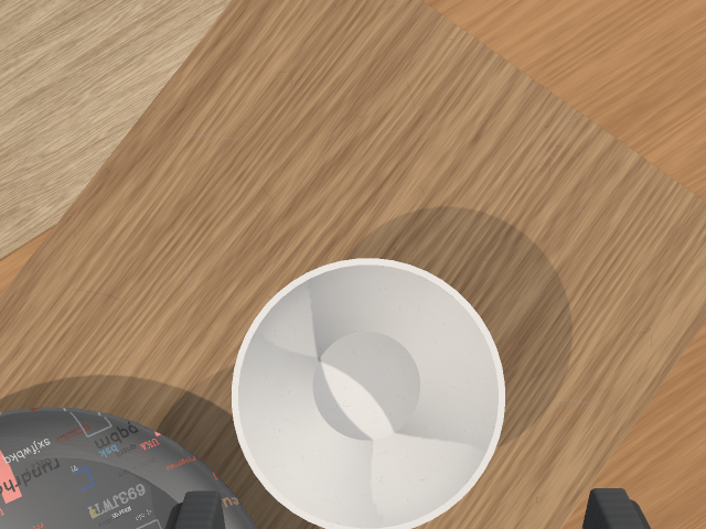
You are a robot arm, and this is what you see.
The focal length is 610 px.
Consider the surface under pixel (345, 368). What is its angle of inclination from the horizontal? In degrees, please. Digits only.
0
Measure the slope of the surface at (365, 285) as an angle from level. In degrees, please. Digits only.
47
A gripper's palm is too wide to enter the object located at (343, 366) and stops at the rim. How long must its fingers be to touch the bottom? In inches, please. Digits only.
1.3
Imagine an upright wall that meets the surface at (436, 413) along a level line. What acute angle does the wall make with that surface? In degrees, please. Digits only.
48
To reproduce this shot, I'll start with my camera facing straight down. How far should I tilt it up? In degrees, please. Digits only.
4
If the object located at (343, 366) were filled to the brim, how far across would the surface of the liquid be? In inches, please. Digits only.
4.7
